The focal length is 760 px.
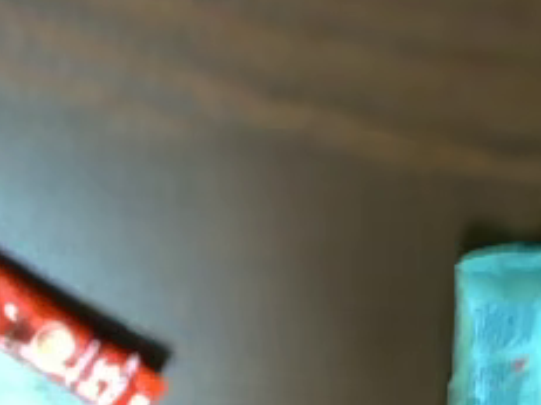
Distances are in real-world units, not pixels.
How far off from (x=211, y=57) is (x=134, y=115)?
0.120ft

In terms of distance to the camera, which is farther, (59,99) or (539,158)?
(539,158)

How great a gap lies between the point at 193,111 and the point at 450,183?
4.29 inches

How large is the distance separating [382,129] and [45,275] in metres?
0.147

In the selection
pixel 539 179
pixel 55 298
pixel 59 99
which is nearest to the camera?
pixel 59 99

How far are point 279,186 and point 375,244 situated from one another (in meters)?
0.049

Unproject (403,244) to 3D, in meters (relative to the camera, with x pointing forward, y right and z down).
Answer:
(0.324, 0.054, 0.018)

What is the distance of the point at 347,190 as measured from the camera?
1.026 feet

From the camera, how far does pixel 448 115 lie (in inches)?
12.25

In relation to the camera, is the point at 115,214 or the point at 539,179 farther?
the point at 539,179

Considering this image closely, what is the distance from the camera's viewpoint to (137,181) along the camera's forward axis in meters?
0.297

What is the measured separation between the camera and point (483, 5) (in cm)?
30.1

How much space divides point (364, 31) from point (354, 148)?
0.045 metres

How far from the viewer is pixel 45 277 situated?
30.2 centimetres

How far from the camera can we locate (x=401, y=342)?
33.6 centimetres

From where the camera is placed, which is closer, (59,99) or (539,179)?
(59,99)

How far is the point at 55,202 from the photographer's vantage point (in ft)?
0.965

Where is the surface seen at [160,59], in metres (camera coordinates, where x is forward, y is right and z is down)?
(0.286, -0.042, -0.053)

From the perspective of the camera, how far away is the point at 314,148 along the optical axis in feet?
1.003

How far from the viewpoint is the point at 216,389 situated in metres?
0.328

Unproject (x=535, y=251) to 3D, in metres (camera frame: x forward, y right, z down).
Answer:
(0.316, 0.105, 0.020)

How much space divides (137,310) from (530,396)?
167 mm

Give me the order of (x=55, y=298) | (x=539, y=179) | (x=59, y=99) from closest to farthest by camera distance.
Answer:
(x=59, y=99) < (x=55, y=298) < (x=539, y=179)
